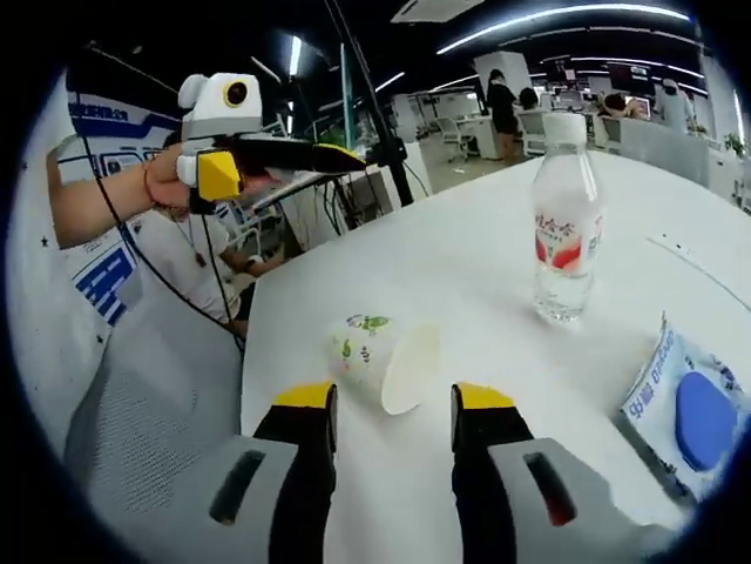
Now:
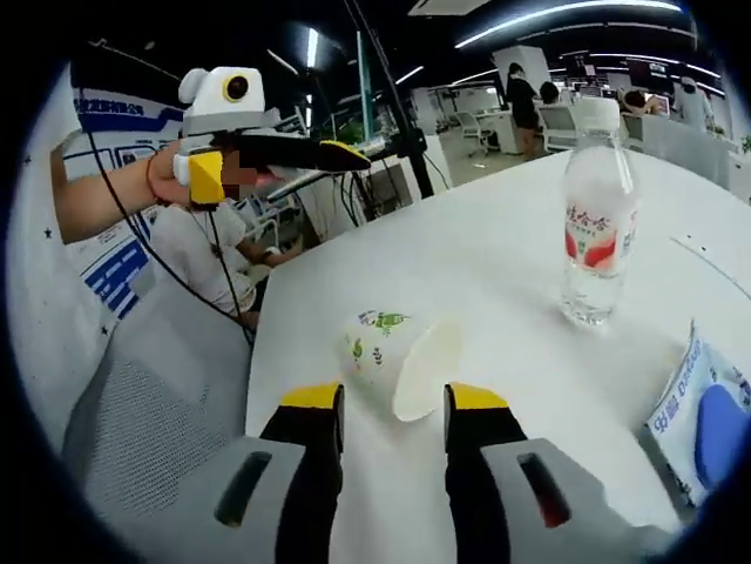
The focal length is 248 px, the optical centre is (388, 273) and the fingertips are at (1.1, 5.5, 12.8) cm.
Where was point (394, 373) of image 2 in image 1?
[381, 371]
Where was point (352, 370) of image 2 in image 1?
[341, 370]
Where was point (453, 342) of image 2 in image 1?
[432, 342]
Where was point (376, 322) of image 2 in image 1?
[362, 324]
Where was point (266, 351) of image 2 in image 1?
[257, 355]
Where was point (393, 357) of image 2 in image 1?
[379, 356]
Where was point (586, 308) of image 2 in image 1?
[557, 306]
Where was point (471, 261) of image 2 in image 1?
[448, 266]
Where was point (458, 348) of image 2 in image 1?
[437, 348]
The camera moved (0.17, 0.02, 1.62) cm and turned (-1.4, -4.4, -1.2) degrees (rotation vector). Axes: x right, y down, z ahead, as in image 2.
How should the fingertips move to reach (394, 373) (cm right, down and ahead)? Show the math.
In image 1: (381, 371)
Lens distortion: too large to triangulate
Estimated depth ≈ 13.0 cm
Right of the camera ≈ 0.3 cm
Down from the camera ≈ 5.6 cm
From the fingertips = (right, down, depth) - fingertips = (0.3, 5.6, 13.0) - (1.1, 5.5, 12.8) = (-0.8, 0.1, 0.2) cm
If I closed now, would that point be between the fingertips? yes
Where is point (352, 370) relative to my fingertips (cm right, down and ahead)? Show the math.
In image 1: (341, 370)
Lens distortion: small
Without the rotation = (341, 370) rotated by (1.4, 4.4, 1.2) degrees = (359, 361)
Shift in y = 361 - 370 = -9 px, too small to triangulate
Estimated depth ≈ 16.5 cm
Right of the camera ≈ -2.6 cm
Down from the camera ≈ 6.9 cm
From the fingertips = (right, down, depth) - fingertips = (-2.6, 6.9, 16.5) - (1.1, 5.5, 12.8) = (-3.7, 1.4, 3.7) cm
If I closed now, would that point be between the fingertips? no
